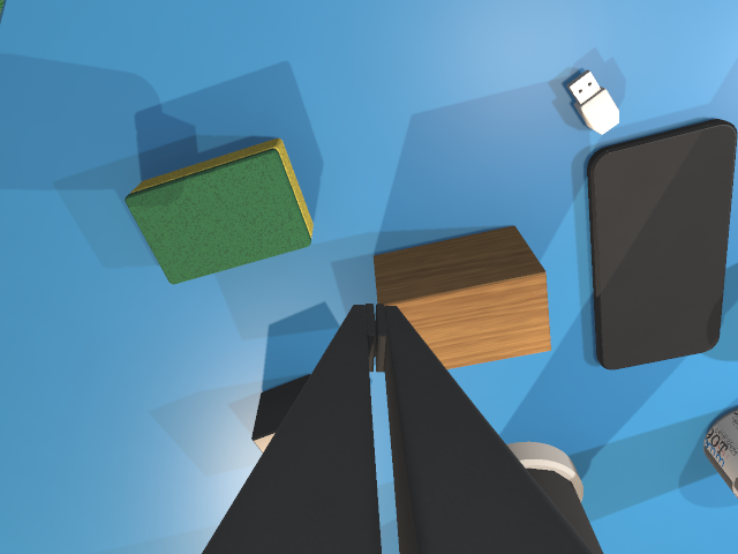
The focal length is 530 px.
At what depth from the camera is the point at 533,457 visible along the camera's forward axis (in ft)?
1.322

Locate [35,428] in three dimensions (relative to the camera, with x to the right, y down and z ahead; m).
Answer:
(-0.259, 0.117, 0.395)

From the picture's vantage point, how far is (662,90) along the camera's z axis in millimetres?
290

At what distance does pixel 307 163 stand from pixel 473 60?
0.340 feet

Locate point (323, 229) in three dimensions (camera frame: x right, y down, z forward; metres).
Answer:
(-0.028, -0.029, 0.322)

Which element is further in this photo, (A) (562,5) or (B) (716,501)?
(B) (716,501)

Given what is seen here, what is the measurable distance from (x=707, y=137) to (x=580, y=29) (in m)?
0.093

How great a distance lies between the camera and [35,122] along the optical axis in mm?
283

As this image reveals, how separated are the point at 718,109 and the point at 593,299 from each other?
0.127 m

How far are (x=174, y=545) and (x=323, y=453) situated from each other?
0.463 m

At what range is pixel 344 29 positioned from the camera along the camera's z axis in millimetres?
268

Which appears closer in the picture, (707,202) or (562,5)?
(562,5)

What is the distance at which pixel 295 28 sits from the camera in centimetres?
26.6

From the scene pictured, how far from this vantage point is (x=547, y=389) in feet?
1.282

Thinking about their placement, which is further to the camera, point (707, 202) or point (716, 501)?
point (716, 501)

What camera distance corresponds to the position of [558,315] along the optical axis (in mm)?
359

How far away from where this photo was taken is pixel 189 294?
1.119ft
